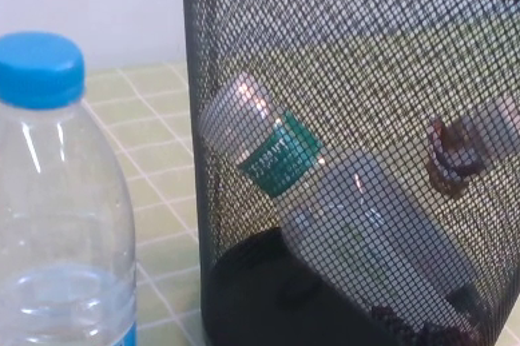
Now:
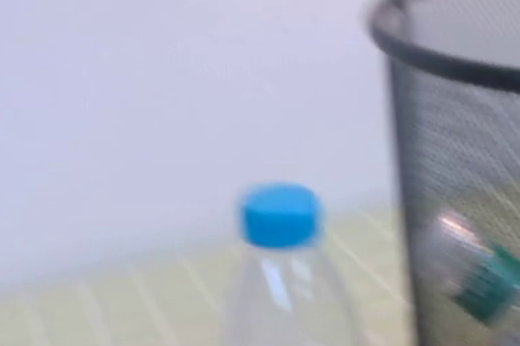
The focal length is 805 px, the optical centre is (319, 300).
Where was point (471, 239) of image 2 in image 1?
[262, 107]
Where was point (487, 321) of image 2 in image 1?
[272, 192]
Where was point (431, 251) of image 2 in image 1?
[219, 116]
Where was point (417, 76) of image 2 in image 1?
out of view
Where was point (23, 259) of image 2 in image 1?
out of view
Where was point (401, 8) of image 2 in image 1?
out of view
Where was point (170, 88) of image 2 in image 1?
out of view
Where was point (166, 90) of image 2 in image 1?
out of view
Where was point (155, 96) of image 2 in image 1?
out of view
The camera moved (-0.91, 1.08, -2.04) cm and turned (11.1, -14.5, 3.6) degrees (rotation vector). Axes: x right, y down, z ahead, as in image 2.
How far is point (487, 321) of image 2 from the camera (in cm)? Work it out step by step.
Same point in image 1: (272, 192)
Lens distortion: small
With the camera's turn undone = (272, 192) rotated by (-11.1, 14.5, -3.6) degrees = (476, 346)
Shift in y = 346 - 321 = 25 px
Pixels from centre = 346 - 300 = 46 px
Depth = (focal length * move down - pixels from centre * move ahead) / shift = (805 * 1.08 - 46 * (-2.04)) / 25 = (869.4 - (-93.84)) / 25 = 963.24 / 25 = 38.5 cm
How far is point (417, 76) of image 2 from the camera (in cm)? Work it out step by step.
Same point in image 1: out of view, so can't triangulate
Depth ≈ 33.4 cm
